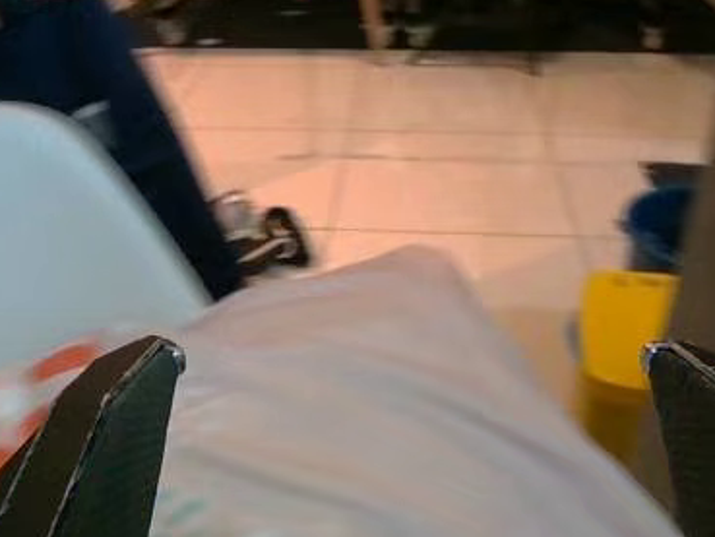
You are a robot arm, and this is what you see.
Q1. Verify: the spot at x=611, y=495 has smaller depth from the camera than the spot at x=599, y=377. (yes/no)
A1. Yes

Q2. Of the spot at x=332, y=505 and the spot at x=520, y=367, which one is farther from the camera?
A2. The spot at x=520, y=367

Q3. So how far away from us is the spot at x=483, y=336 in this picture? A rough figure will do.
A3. 18 inches

